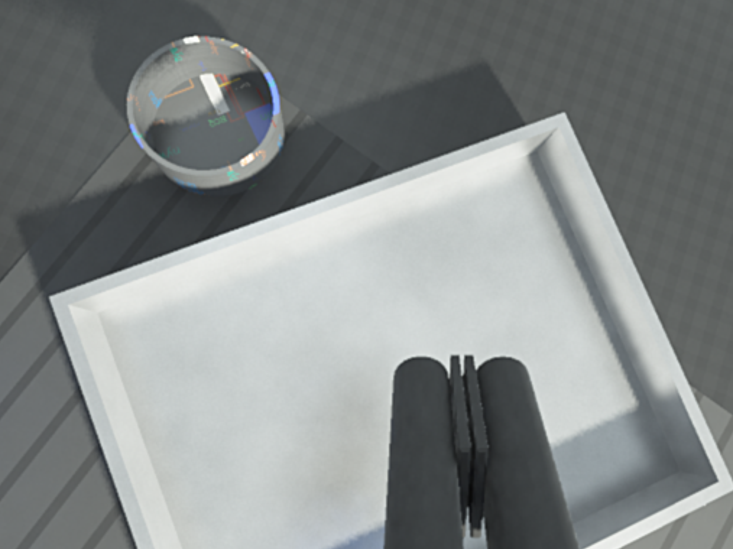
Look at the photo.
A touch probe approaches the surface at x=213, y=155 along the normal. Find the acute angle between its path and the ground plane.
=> About 90 deg
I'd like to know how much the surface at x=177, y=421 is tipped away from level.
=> About 0 deg
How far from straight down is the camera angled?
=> About 11 deg
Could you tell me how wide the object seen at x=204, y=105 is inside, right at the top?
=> About 6 cm
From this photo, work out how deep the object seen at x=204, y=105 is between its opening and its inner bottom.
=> About 3 cm
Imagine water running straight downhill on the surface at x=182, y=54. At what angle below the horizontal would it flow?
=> About 90 deg
